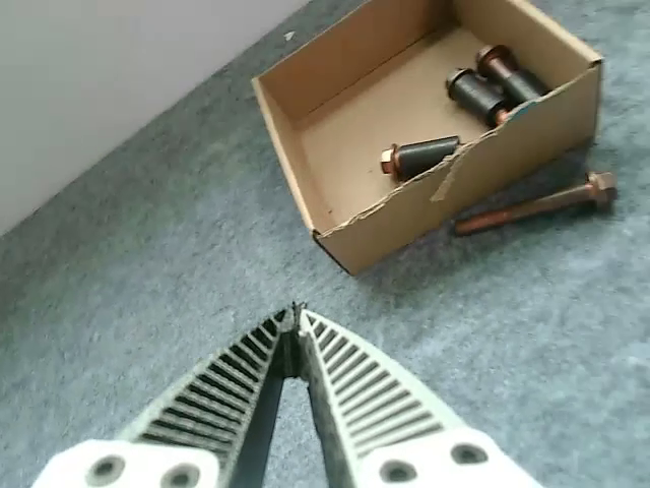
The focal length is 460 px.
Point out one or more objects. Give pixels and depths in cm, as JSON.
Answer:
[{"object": "pale wall", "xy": [92, 72], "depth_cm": 42.0}]

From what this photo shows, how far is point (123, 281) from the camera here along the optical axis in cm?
37.0

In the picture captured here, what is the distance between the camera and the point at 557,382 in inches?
7.59

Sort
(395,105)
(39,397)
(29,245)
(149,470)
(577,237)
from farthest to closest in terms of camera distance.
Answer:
1. (29,245)
2. (39,397)
3. (395,105)
4. (577,237)
5. (149,470)

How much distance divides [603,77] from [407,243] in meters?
0.137

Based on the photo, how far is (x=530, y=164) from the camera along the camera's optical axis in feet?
0.784

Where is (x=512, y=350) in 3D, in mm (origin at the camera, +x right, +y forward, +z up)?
(85, 207, -48)

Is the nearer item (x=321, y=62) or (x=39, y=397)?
(x=321, y=62)

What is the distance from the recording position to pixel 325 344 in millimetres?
111

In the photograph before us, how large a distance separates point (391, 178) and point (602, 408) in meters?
0.162

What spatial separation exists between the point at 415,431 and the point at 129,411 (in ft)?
0.885

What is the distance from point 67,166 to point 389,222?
0.390m

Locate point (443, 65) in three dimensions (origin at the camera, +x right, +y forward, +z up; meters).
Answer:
(0.080, 0.308, 0.120)

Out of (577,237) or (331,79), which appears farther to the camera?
(331,79)

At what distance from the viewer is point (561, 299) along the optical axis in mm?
207

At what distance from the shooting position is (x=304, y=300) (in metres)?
0.274

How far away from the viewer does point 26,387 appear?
364mm

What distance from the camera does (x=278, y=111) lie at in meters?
0.322
